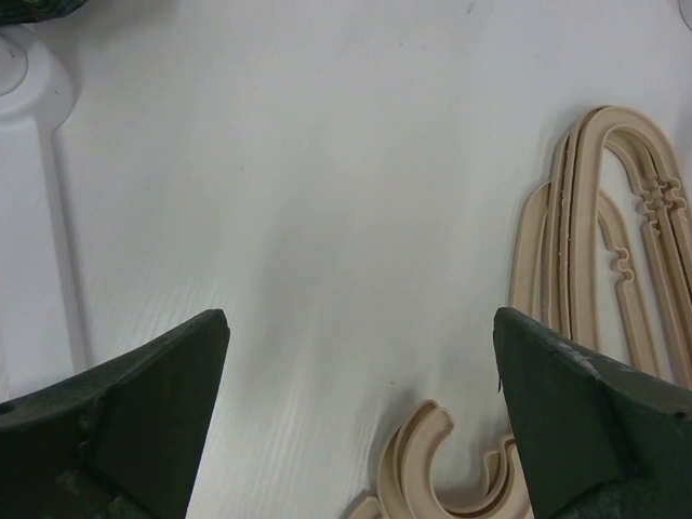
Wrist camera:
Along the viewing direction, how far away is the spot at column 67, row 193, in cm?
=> 26.6
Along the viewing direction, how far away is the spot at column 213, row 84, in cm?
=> 29.2
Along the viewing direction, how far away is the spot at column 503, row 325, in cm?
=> 13.9
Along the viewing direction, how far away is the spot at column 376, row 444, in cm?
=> 26.8
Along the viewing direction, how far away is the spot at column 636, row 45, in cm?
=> 35.4
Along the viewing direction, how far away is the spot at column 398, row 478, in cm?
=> 24.9
